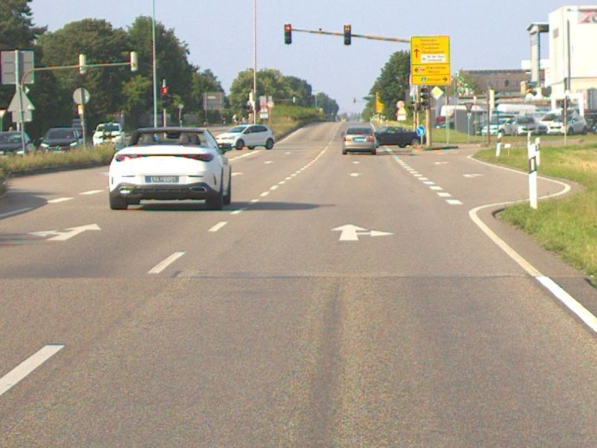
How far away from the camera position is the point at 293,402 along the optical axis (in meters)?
14.2

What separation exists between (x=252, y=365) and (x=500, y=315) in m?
4.30

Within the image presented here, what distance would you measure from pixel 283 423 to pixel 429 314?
711cm

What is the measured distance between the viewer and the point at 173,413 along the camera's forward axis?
13653mm

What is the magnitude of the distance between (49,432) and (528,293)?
10.4 metres

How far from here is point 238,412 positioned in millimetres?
13727

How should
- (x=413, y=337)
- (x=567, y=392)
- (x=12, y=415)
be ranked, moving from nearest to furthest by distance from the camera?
(x=12, y=415) < (x=567, y=392) < (x=413, y=337)

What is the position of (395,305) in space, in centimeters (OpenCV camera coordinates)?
(77, 65, 2117)

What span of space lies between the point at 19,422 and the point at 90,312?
287 inches

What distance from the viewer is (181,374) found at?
51.3ft

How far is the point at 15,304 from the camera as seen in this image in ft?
69.5

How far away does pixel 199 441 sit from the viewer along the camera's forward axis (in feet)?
41.1

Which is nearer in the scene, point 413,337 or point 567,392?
point 567,392

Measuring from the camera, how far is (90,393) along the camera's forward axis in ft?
47.3

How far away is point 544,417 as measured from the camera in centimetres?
1347

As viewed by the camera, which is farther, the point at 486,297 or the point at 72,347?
the point at 486,297

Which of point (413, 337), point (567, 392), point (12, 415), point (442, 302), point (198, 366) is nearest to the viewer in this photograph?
point (12, 415)

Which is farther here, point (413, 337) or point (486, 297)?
point (486, 297)

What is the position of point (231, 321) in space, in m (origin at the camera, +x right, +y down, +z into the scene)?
(-0.49, 0.71, 19.55)

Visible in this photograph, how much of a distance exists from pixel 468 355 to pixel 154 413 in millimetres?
3764

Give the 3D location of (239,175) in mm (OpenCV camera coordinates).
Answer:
(-950, -770, 42801)

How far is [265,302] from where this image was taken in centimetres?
2166

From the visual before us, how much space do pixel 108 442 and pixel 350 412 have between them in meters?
1.75
